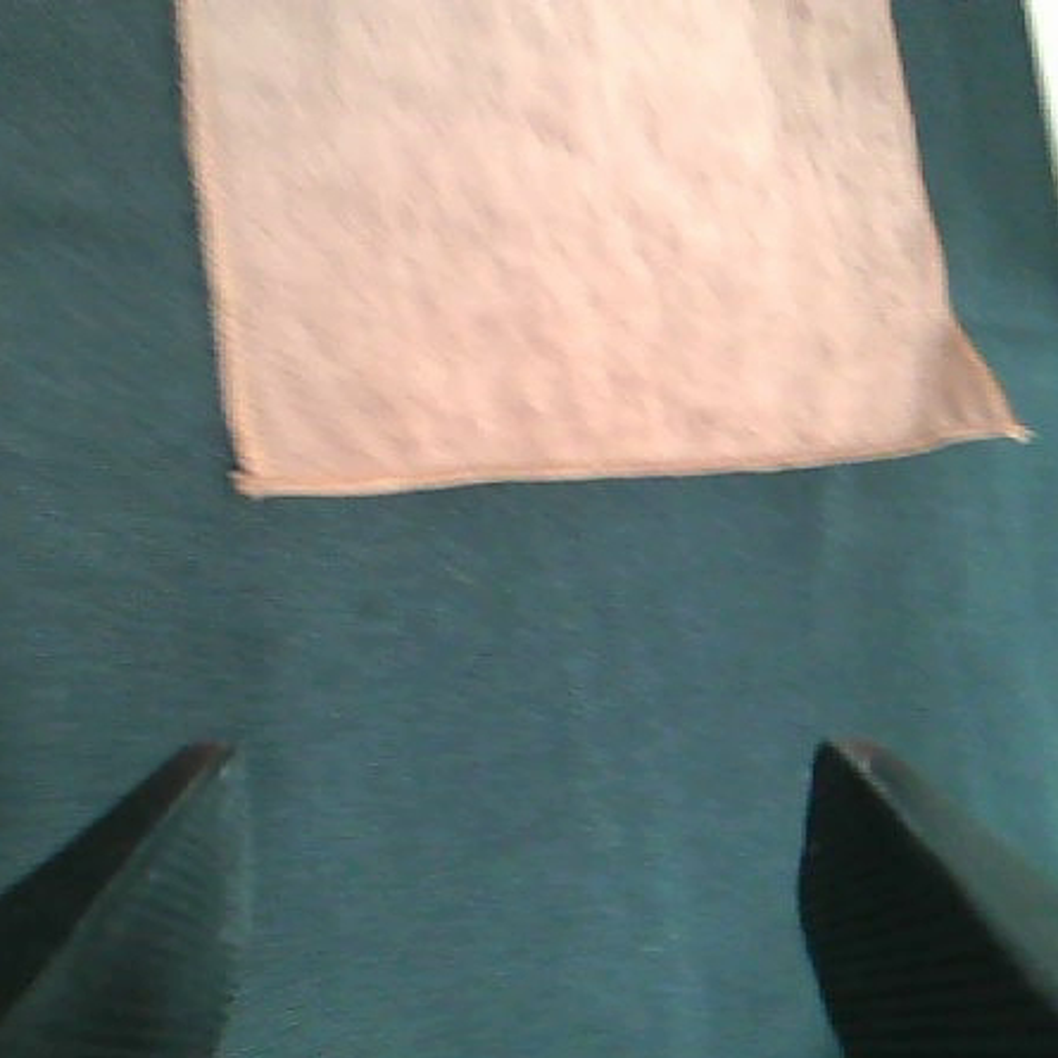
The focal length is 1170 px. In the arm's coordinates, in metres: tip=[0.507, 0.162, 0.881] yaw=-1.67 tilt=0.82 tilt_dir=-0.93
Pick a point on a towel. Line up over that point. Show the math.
Towel: at (555, 227)
Where the gripper would land: (30, 760)
Error right in the image ≈ 0.151 m
Error up in the image ≈ 0.161 m
Image right, in the arm's axes = (cos(yaw), sin(yaw)) = (cos(-1.67), sin(-1.67)) = (-0.099, -0.995)
Image up, in the arm's axes = (-sin(yaw), cos(yaw)) = (0.995, -0.099)
Move = error right * image right + error up * image up = 0.151 * (-0.099, -0.995) + 0.161 * (0.995, -0.099) = (0.145, -0.166) m
Target = tip + move = (0.507, 0.162) + (0.145, -0.166) = (0.652, -0.004) m
Length of the move = sqrt(0.145^2 + (-0.166)^2) = 0.220 m
Lined up before the move (within 0.02 m)? 0.220 >= 0.02, so no
